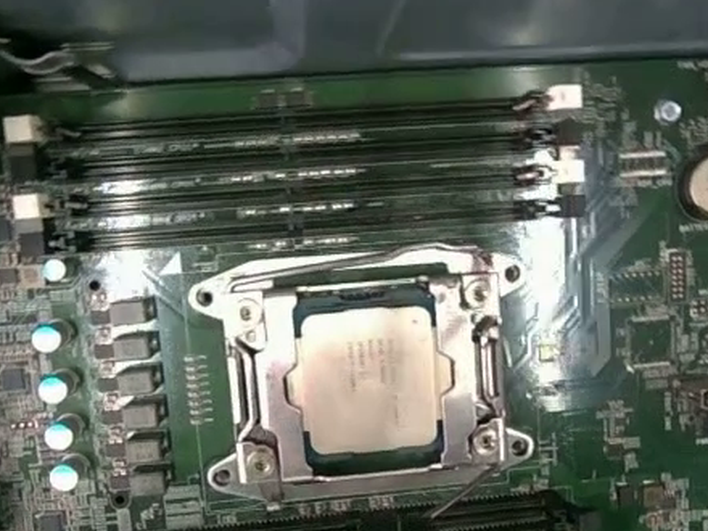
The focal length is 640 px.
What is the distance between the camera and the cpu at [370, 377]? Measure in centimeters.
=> Somewhere near 19.0 cm.
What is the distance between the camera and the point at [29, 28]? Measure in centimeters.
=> Somewhere near 15.2 cm.
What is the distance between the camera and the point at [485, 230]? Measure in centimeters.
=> Somewhere near 19.8 cm.
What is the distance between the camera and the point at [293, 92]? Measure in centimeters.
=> Somewhere near 19.2 cm.
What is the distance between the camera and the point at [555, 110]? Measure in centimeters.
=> Somewhere near 18.3 cm.
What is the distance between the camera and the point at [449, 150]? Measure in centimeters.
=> Somewhere near 19.4 cm.
